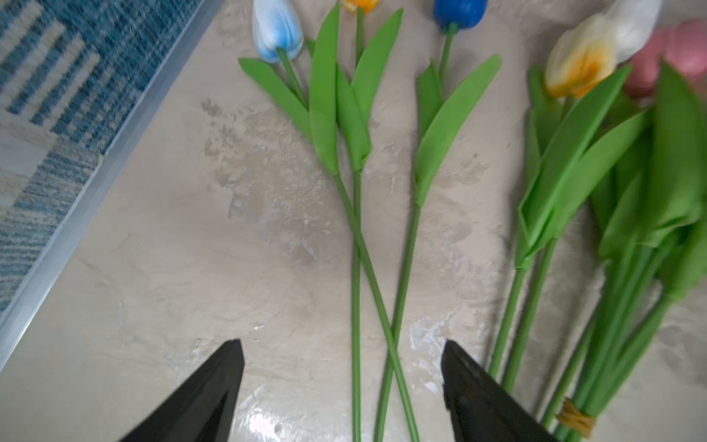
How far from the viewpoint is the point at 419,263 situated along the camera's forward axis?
16.7 cm

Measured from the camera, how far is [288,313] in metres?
0.163

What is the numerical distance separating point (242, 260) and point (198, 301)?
0.038 metres

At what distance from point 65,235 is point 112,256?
0.339 ft

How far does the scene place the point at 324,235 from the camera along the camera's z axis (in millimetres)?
172

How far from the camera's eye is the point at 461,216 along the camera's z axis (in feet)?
0.561

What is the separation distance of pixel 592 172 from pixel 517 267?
2.83 inches

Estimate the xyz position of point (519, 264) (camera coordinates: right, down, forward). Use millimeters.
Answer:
(111, 29, 153)

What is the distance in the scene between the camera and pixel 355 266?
165 mm

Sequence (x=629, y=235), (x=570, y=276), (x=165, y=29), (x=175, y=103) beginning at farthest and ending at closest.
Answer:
(x=165, y=29)
(x=175, y=103)
(x=570, y=276)
(x=629, y=235)

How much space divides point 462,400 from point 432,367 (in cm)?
7.9

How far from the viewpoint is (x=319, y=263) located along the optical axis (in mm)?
168

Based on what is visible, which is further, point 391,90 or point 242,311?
point 391,90

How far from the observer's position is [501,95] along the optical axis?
18.5 centimetres

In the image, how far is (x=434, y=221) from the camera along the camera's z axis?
171 mm

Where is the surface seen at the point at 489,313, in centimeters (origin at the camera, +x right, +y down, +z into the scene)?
(9.7, 6.0, 16.0)
